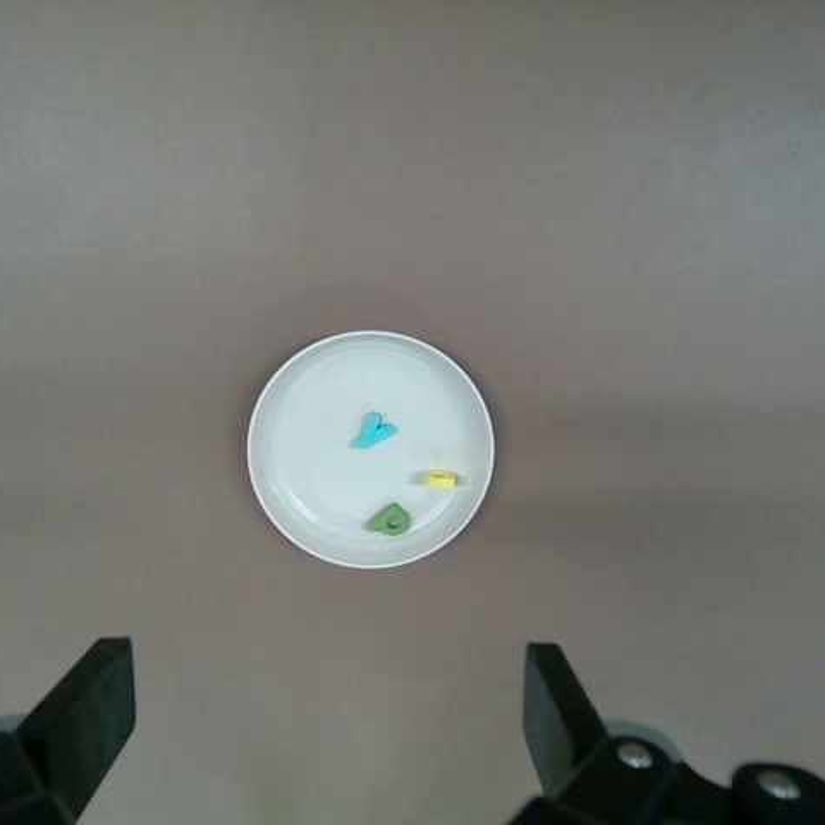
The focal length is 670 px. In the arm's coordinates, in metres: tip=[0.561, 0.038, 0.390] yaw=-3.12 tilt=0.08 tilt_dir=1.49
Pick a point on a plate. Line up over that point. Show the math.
Plate: pixel (368, 411)
Spot straight below the gripper: (364, 396)
Error right in the picture ≈ 0.004 m
Error up in the picture ≈ -0.013 m
Picture right, in the arm's axes = (cos(yaw), sin(yaw)) = (cos(-3.12), sin(-3.12)) = (-1.000, -0.022)
Picture up, in the arm's axes = (-sin(yaw), cos(yaw)) = (0.022, -1.000)
Move = error right * picture right + error up * picture up = 0.004 * (-1.000, -0.022) + (-0.013) * (0.022, -1.000) = (-0.004, 0.013) m
New position = tip + move = (0.561, 0.038) + (-0.004, 0.013) = (0.557, 0.051) m
Distance to move = sqrt((-0.004)^2 + 0.013^2) = 0.014 m
Already lined up (within 0.02 m)? 0.014 < 0.02, so yes
